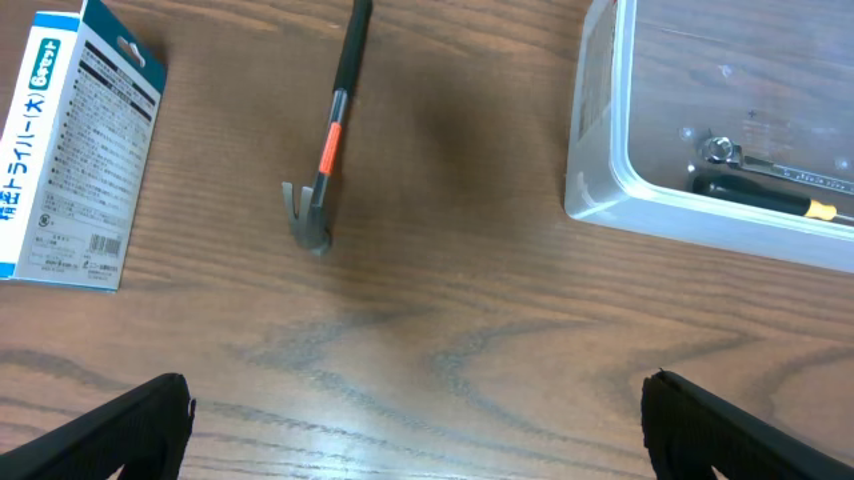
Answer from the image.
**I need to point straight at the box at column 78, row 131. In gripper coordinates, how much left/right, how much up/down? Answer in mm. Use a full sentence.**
The sideways and vertical offset from the gripper's axis to the box at column 78, row 131 is 178 millimetres left and 26 millimetres up.

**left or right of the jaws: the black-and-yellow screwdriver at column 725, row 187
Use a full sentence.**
Aligning the TCP with the black-and-yellow screwdriver at column 725, row 187 requires a shift to the right.

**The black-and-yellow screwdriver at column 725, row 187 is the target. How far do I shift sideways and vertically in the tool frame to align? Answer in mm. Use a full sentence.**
The sideways and vertical offset from the gripper's axis to the black-and-yellow screwdriver at column 725, row 187 is 207 millimetres right and 26 millimetres down.

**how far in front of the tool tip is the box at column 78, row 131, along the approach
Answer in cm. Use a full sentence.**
Projected onto the approach axis, the distance from the fingertips to the box at column 78, row 131 comes to 14.9 centimetres.

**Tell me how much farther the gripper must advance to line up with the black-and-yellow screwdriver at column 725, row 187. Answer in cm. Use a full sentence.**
Along the gripper's pointing direction, the black-and-yellow screwdriver at column 725, row 187 lies ahead of the fingertips by 21.6 centimetres.

